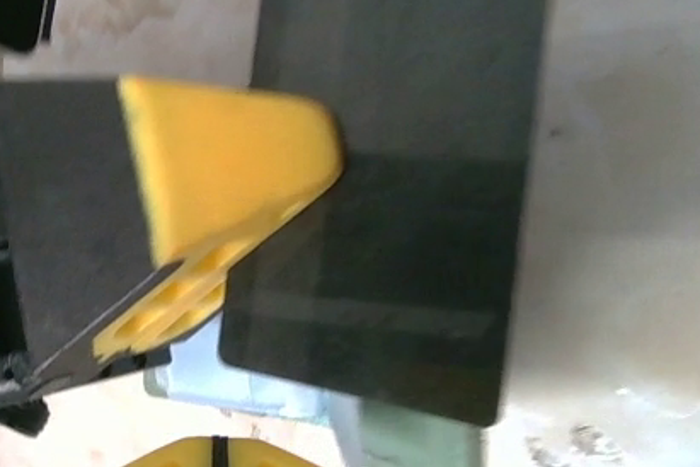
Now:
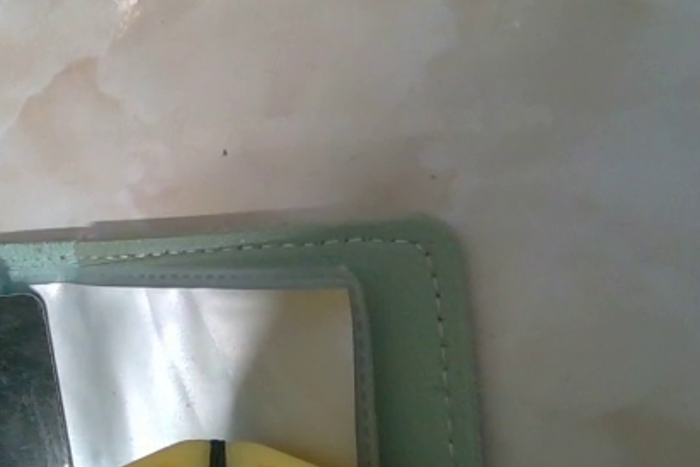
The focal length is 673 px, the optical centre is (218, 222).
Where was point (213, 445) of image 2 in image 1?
on the gripper
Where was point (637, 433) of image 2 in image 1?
out of view
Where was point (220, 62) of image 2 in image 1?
out of view
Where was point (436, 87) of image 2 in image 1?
out of view
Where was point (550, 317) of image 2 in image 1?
out of view
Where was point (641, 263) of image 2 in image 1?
out of view
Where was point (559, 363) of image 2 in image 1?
out of view
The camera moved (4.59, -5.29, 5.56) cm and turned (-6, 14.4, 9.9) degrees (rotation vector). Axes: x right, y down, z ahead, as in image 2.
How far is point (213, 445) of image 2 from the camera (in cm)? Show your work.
Match in image 1: it moves with the camera, so can't triangulate
Depth ≈ 8.7 cm
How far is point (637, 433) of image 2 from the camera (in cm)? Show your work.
Match in image 1: out of view, so can't triangulate
Depth ≈ 7.4 cm
